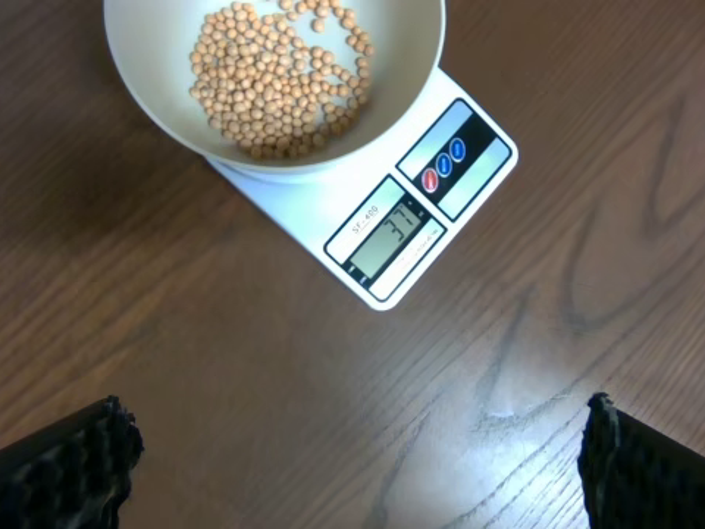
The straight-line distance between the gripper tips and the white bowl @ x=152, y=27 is 25.2 cm.
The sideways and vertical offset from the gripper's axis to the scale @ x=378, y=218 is 1.0 cm right and 3.8 cm down.
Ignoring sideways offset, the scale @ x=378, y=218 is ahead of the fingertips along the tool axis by 22.5 cm.
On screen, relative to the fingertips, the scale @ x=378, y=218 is higher.
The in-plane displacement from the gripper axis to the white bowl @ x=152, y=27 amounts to 11.3 cm left and 7.5 cm up.
